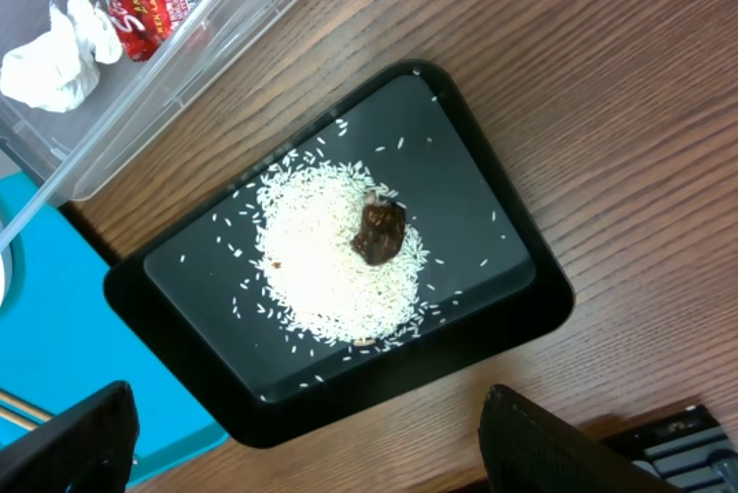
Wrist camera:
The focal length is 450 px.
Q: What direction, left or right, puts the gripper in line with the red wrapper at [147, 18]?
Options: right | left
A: left
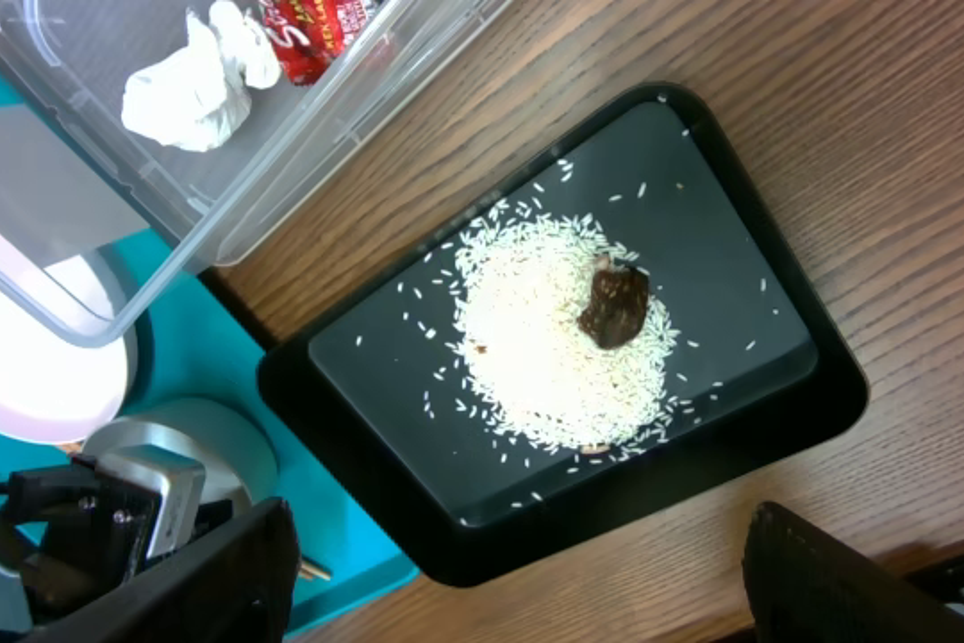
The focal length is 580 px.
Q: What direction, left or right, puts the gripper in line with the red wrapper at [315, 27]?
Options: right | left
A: left
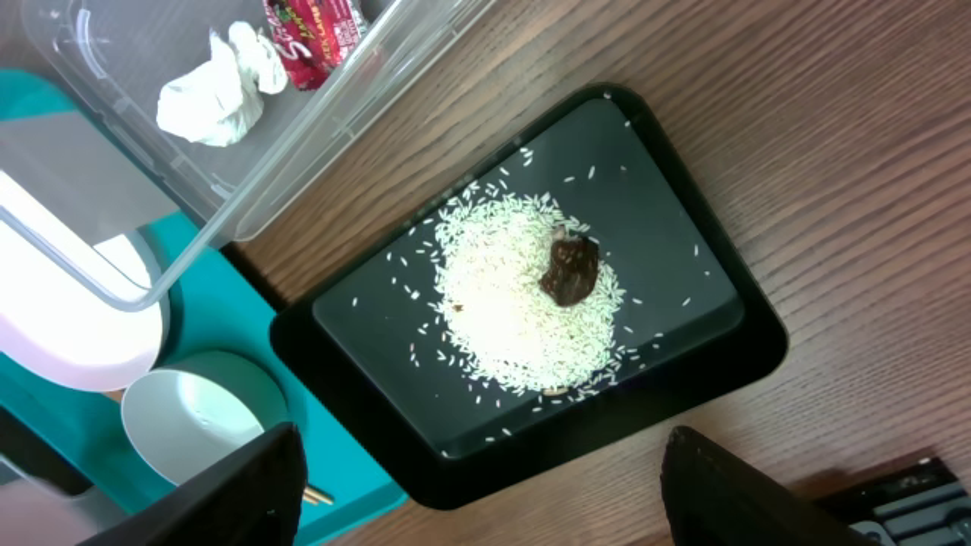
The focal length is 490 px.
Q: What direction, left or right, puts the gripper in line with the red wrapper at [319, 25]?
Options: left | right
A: left
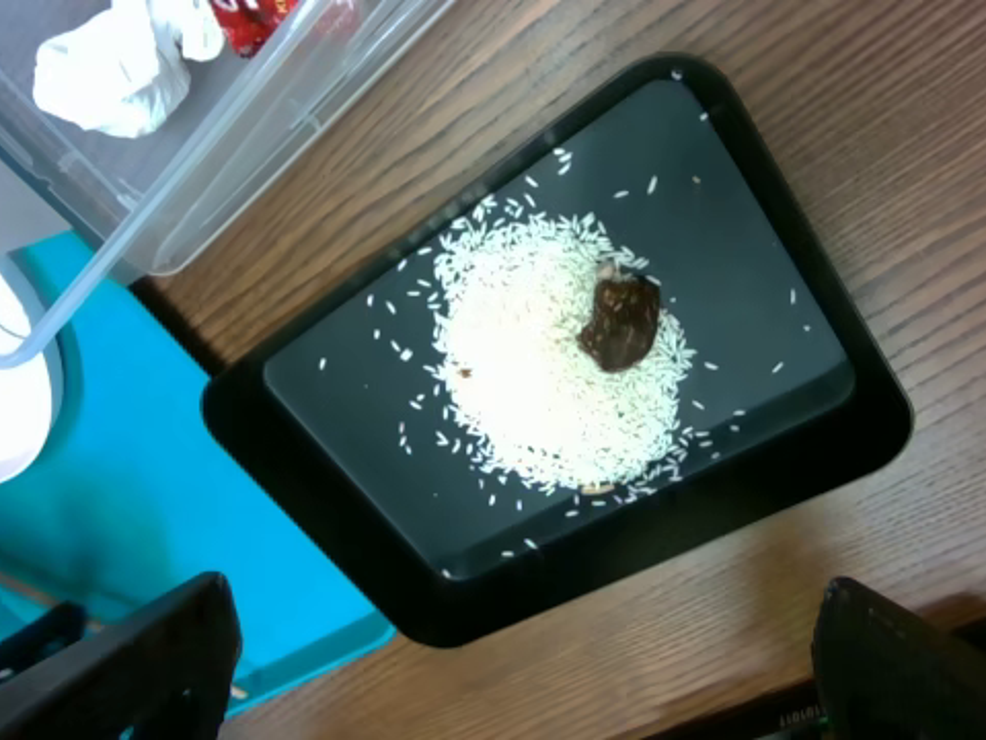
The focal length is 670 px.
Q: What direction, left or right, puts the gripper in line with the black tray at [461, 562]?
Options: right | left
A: left
